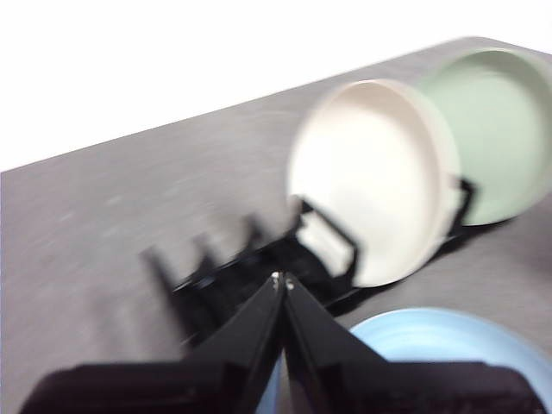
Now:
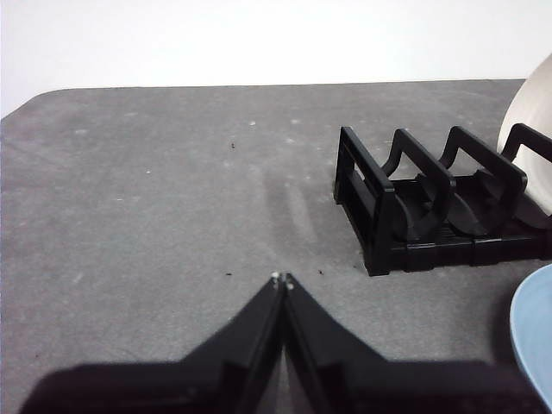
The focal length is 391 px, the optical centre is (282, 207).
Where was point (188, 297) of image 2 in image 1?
out of view
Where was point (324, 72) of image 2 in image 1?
[136, 120]
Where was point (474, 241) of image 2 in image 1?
hidden
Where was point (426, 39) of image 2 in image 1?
[226, 66]
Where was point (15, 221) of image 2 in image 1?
out of view
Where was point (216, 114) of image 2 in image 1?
[23, 214]
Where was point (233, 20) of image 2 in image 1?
[11, 96]
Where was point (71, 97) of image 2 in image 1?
out of view
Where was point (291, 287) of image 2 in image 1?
on the gripper
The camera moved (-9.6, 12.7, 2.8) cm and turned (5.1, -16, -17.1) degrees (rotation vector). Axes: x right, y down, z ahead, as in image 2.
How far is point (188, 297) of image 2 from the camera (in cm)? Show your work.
Match in image 1: out of view, so can't triangulate
Depth ~ 28.7 cm
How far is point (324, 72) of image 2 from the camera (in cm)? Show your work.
Match in image 1: (136, 120)
Lens distortion: small
Corrected for the turn = (136, 120) rotated by (-5.1, 16, 17.1) degrees = (276, 139)
Parallax in y = 139 - 72 = 67 px
Pixels from centre = 139 - 207 = -68 px
Depth = (focal length * move down - pixels from centre * move ahead) / parallax = (391 * 12.7 - (-68) * 2.8) / 67 = (4965.7 - (-190.4)) / 67 = 5156.1 / 67 = 77.0 cm
